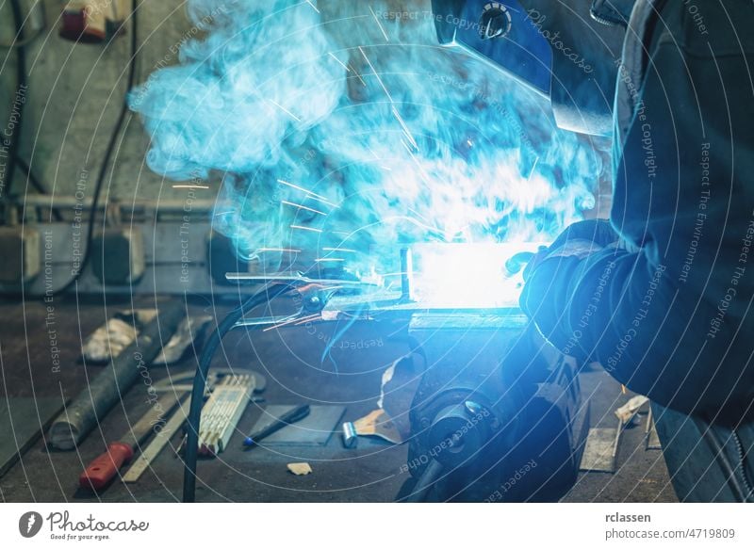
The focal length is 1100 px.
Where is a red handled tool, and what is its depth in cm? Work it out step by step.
Location: (125, 445)
Edge pixels: (84, 488), (174, 394)
Apparent size = sqrt((174 - 84)^2 + (488 - 394)^2) = 130 px
Actual size ≈ 28.2 cm
Distance from the camera = focal length * actual size / apparent size = 1100 * 28.2 / 130 = 238.6 cm
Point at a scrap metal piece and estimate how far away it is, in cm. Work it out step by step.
Location: (114, 380)
Edge pixels: (54, 446), (182, 303)
Apparent size = sqrt((182 - 54)^2 + (446 - 303)^2) = 192 px
Actual size ≈ 47.4 cm
Distance from the camera = focal length * actual size / apparent size = 1100 * 47.4 / 192 = 271.6 cm
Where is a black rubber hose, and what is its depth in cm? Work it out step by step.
Location: (202, 380)
Edge pixels: (183, 499), (266, 286)
Apparent size = sqrt((266 - 183)^2 + (499 - 286)^2) = 229 px
Actual size ≈ 39.7 cm
Distance from the camera = focal length * actual size / apparent size = 1100 * 39.7 / 229 = 190.7 cm
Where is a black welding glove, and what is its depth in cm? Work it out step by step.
Location: (552, 278)
Edge pixels: (543, 332), (584, 221)
Apparent size = sqrt((584 - 543)^2 + (332 - 221)^2) = 118 px
Actual size ≈ 19.7 cm
Distance from the camera = focal length * actual size / apparent size = 1100 * 19.7 / 118 = 183.6 cm
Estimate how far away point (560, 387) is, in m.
2.027
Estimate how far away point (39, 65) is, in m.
3.409
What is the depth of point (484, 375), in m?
1.941
